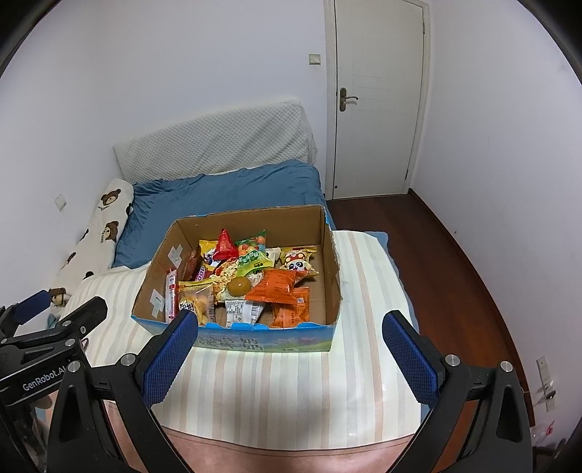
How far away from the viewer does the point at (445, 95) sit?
About 44.0 in.

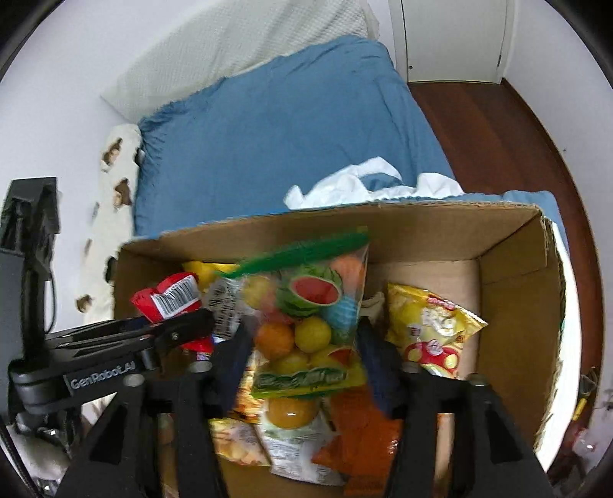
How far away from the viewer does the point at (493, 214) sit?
About 3.3 in.

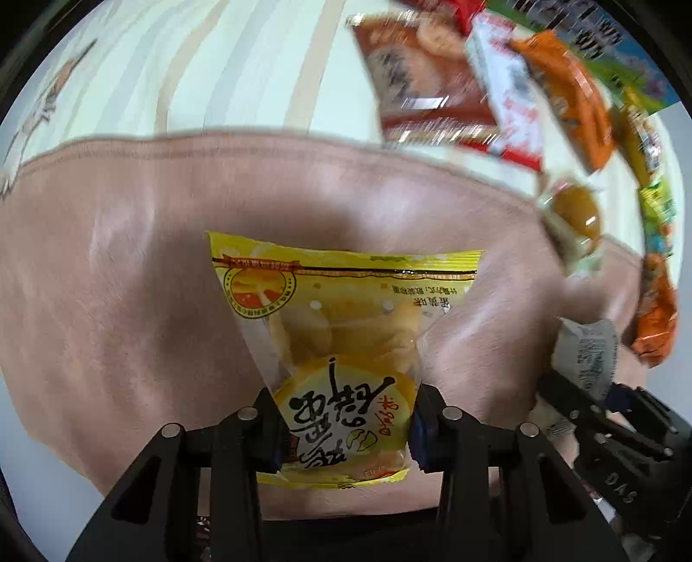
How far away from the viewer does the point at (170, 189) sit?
About 3.8 in.

